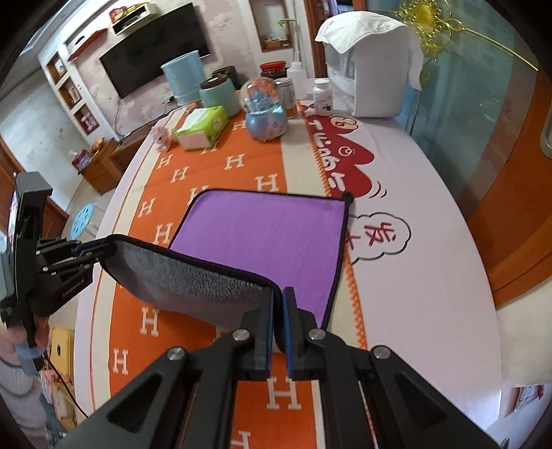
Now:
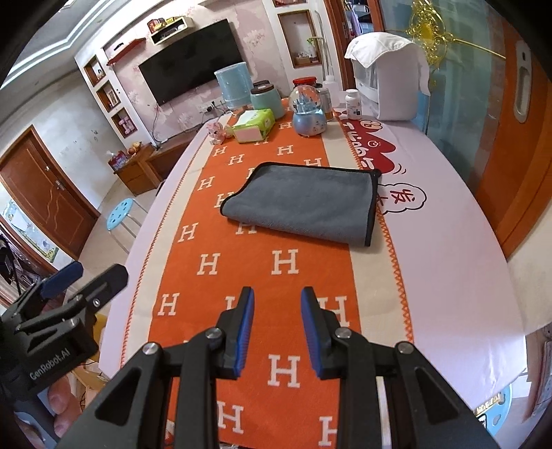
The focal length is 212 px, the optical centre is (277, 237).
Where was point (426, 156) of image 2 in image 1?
[412, 170]
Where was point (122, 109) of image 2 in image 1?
[84, 105]
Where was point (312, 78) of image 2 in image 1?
[281, 63]
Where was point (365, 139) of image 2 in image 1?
[335, 145]
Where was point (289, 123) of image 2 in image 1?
[243, 123]
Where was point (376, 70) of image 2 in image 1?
[354, 57]
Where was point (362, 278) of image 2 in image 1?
hidden
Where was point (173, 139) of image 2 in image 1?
[137, 132]
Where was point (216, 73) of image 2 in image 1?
[163, 66]
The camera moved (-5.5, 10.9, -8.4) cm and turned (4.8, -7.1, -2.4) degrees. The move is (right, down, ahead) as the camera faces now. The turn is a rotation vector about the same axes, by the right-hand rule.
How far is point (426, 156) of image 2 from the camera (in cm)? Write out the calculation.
Same point in image 1: (412, 170)
Lens distortion: too large to triangulate
Depth ~ 41.5 cm
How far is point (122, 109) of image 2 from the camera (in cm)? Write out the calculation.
Same point in image 1: (84, 105)
Lens distortion: too large to triangulate
Depth ~ 173.5 cm
